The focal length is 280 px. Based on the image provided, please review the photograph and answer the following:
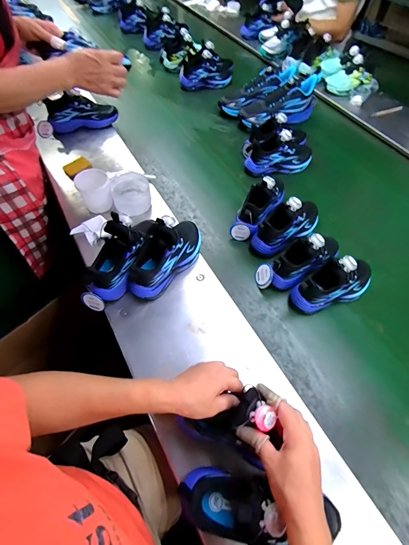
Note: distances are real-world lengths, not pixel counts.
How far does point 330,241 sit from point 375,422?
374 millimetres

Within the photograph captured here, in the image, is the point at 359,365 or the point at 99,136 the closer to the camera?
the point at 359,365

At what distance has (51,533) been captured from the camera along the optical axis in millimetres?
194

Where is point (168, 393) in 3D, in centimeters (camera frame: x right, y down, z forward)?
(-4.4, 15.1, 35.2)

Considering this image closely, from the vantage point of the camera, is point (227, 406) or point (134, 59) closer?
point (227, 406)

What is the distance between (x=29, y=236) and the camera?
77.6cm

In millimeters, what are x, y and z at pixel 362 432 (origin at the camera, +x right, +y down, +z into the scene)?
(271, 273, 482)

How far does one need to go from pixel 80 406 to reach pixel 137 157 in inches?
28.77

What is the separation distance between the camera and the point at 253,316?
1.936ft

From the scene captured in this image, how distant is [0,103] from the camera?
0.543 metres

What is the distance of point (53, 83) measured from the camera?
0.595 metres

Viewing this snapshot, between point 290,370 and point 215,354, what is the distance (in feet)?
0.475

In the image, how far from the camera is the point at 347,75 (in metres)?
1.063

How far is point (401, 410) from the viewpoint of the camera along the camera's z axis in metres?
0.505

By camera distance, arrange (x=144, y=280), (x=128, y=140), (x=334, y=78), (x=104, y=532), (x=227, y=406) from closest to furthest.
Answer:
1. (x=104, y=532)
2. (x=227, y=406)
3. (x=144, y=280)
4. (x=128, y=140)
5. (x=334, y=78)

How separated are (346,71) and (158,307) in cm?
115.5

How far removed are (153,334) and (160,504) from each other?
0.268 m

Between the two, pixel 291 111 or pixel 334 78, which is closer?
pixel 291 111

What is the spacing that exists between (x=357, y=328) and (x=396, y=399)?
0.139 metres

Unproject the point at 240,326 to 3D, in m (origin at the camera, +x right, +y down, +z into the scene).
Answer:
(0.073, 0.110, 0.570)

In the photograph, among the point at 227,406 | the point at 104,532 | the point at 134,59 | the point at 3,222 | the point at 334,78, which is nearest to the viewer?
the point at 104,532

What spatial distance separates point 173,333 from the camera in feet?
1.796

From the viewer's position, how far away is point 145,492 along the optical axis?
44.0 centimetres
